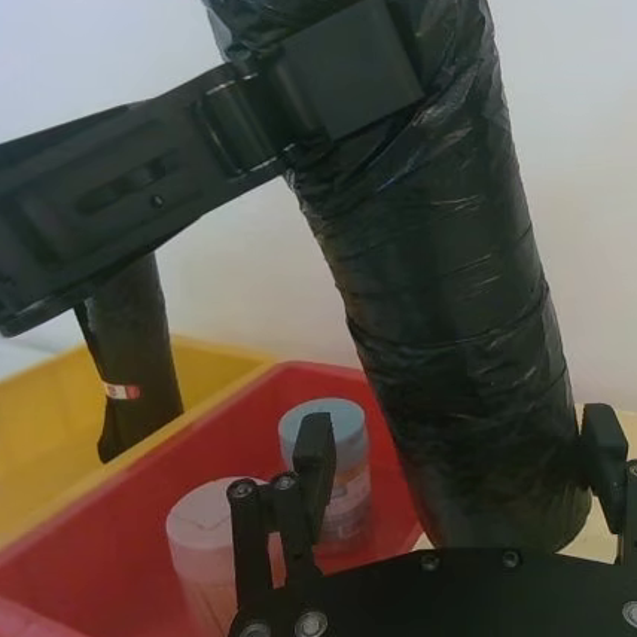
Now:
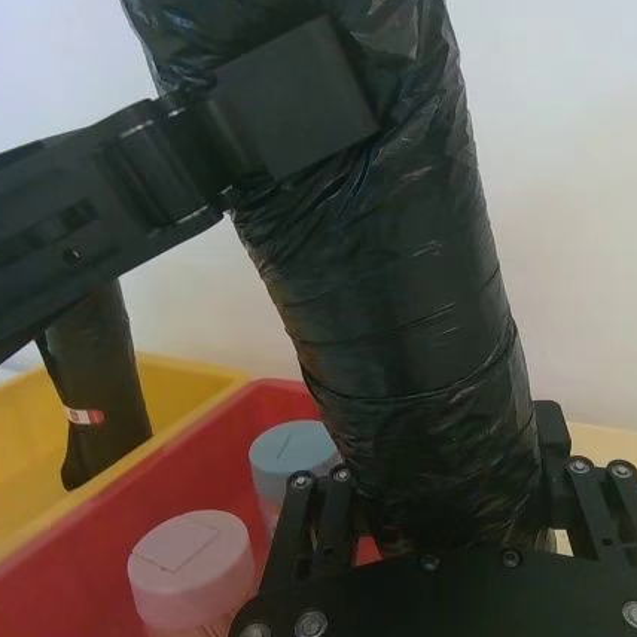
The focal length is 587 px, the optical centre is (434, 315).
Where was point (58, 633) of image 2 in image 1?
[98, 590]
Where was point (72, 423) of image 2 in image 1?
[109, 398]
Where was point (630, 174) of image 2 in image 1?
out of view
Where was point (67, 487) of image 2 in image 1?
[103, 459]
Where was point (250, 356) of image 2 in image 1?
[278, 340]
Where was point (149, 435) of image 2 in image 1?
[181, 411]
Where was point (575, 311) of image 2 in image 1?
[597, 297]
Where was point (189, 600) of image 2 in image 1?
[223, 557]
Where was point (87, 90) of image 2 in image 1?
[127, 80]
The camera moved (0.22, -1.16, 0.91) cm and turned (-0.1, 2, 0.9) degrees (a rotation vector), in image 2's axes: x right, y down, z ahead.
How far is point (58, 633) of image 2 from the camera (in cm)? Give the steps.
Same point in image 1: (98, 590)
Lens distortion: small
With the camera's turn undone = (98, 590) rotated by (0.1, -2, -0.9) degrees = (75, 600)
Disparity in y = 600 - 633 = -33 px
Pixels from centre = 600 - 315 = 285 px
Depth = (focal length * move down - pixels from centre * move ahead) / disparity = (587 * (-1.16) - 285 * 0.91) / (-33) = (-680.92 - 259.35) / (-33) = -940.27 / (-33) = 28.5 cm
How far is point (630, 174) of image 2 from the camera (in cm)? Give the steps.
Same point in image 1: out of view, so can't triangulate
Estimated depth: about 32.1 cm
